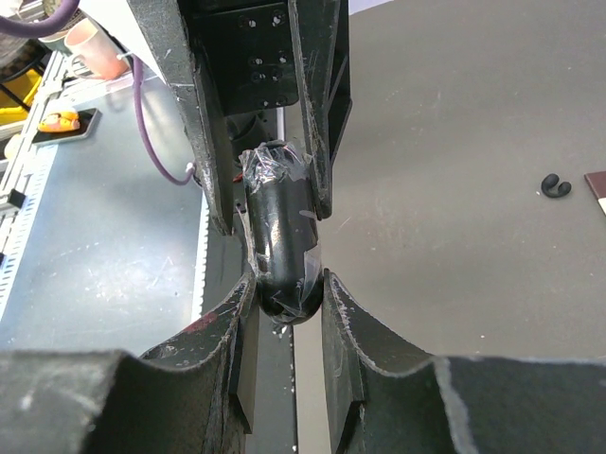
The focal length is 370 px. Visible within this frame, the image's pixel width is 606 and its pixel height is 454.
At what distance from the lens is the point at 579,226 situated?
36.8 cm

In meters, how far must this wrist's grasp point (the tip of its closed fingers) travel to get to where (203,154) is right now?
0.059

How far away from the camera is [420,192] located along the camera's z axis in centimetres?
44.0

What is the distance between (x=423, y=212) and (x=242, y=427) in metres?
0.380

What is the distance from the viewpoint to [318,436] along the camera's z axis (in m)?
0.361

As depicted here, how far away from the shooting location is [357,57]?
22.61 inches

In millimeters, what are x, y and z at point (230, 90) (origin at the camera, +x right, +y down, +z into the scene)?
(-35, -68, 179)

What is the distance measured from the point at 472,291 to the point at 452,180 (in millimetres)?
135

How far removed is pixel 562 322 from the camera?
13.30 inches

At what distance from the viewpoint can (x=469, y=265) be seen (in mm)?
386

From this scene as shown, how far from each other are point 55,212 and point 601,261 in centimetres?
77.0

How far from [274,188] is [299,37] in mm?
55

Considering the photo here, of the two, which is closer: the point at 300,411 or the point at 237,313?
the point at 237,313

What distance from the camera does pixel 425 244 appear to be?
0.411 metres

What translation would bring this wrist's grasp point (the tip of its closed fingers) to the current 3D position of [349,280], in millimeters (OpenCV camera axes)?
(57, 37, 272)

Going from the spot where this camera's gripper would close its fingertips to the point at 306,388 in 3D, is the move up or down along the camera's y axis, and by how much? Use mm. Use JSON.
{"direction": "down", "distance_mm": 144}

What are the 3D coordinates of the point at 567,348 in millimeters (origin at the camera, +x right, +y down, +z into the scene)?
(237, 106, 328)

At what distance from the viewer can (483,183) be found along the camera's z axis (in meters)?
0.421

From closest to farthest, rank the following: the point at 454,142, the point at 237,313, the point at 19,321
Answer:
the point at 237,313, the point at 454,142, the point at 19,321

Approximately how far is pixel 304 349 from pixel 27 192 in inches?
24.48

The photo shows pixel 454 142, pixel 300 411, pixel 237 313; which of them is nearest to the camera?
pixel 237 313

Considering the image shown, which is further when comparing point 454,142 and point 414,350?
point 454,142

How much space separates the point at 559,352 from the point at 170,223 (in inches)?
19.12

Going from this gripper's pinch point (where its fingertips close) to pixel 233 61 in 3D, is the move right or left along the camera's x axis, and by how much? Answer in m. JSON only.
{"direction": "left", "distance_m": 0.028}

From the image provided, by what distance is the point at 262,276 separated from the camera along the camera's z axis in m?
0.124

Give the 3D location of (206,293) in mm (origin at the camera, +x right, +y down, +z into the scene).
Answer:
(-121, 80, 466)

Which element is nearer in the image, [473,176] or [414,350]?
[414,350]
